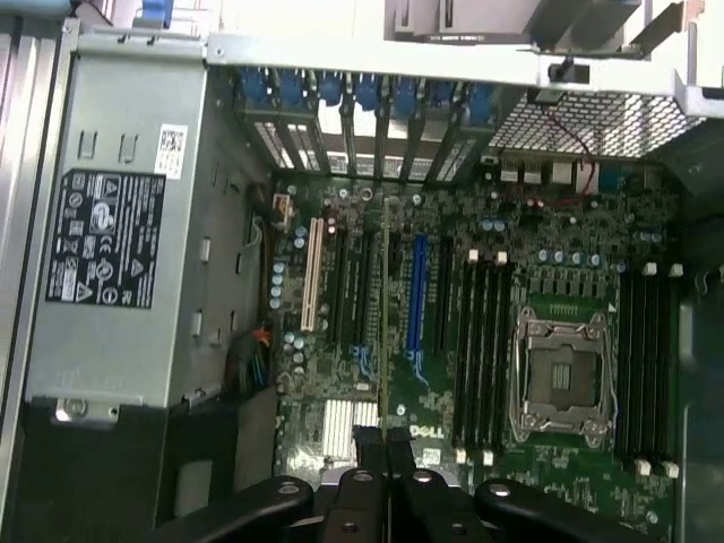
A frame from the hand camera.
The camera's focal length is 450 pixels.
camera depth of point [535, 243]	13.9 in.
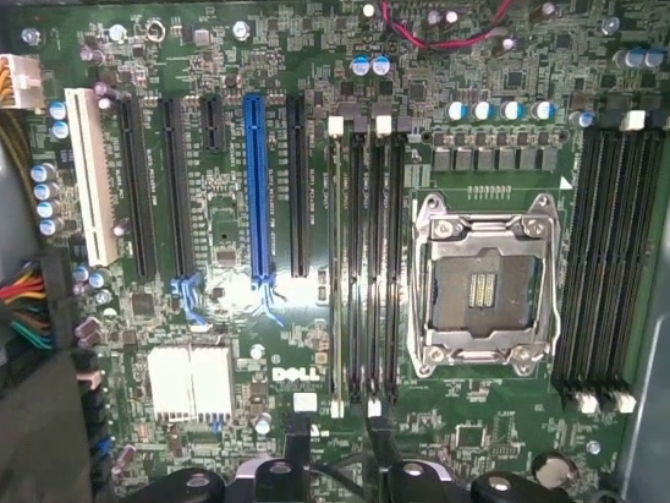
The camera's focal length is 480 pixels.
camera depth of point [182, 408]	10.5 in.
